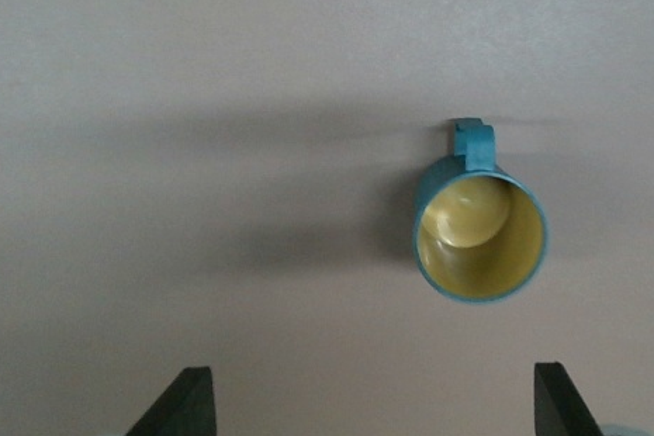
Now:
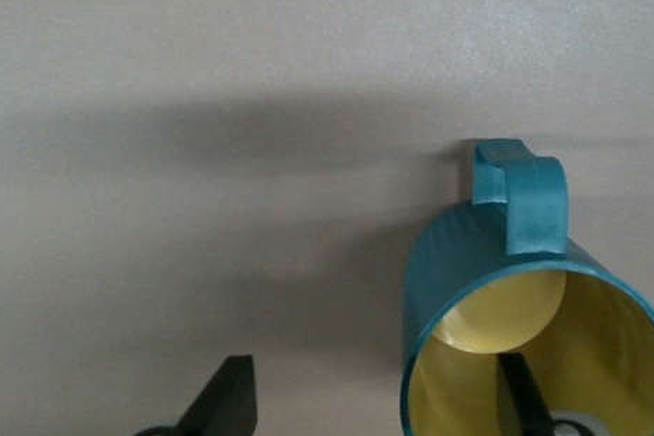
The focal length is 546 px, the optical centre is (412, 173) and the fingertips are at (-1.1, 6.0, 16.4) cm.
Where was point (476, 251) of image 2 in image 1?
[453, 172]
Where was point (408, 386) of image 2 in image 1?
[417, 245]
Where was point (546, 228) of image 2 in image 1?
[484, 158]
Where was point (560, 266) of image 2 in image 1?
[489, 174]
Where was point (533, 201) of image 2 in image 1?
[478, 145]
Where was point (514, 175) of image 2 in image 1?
[470, 132]
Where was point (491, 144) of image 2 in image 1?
[463, 120]
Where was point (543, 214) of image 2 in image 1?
[483, 151]
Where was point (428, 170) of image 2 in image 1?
[430, 136]
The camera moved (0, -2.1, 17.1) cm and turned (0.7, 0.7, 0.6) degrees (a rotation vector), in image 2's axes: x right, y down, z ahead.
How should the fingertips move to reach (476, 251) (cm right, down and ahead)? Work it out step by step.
Match in image 1: (453, 172)
Lens distortion: small
With the camera's turn undone = (453, 172) rotated by (-0.7, -0.7, -0.6) degrees = (446, 178)
Disparity in y = 178 - 251 = -73 px
Pixels from centre = 178 - 173 = 5 px
Depth = (focal length · move down - pixels from centre · move ahead) / disparity = (546 · (-2.1) - 5 · 17.1) / (-73) = (-1146.6 - 85.5) / (-73) = -1232.1 / (-73) = 16.9 cm
Right of the camera = (x - centre x) · depth / focal length = (476 - 412) · 16.9 / 546 = 2.0 cm
Down from the camera = (y - centre y) · depth / focal length = (251 - 173) · 16.9 / 546 = 2.4 cm
From the fingertips = (right, down, depth) - fingertips = (2.0, 2.4, 16.9) - (-1.1, 6.0, 16.4) = (3.1, -3.6, 0.5) cm
Between the fingers? no
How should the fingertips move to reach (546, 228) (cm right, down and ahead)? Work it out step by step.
Match in image 1: (484, 158)
Lens distortion: small
With the camera's turn undone = (484, 158) rotated by (-0.7, -0.7, -0.6) degrees = (477, 164)
Disparity in x = 477 - 546 = -69 px
Pixels from centre = 477 - 412 = 65 px
Depth = (focal length · move right - pixels from centre · move ahead) / disparity = (546 · 0 - 65 · 17.1) / (-69) = (0 - 1111.5) / (-69) = -1111.5 / (-69) = 16.1 cm
Right of the camera = (x - centre x) · depth / focal length = (546 - 412) · 16.1 / 546 = 4.0 cm
Down from the camera = (y - centre y) · depth / focal length = (228 - 173) · 16.1 / 546 = 1.6 cm
From the fingertips = (right, down, depth) - fingertips = (4.0, 1.6, 16.1) - (-1.1, 6.0, 16.4) = (5.1, -4.4, -0.3) cm
Between the fingers? no
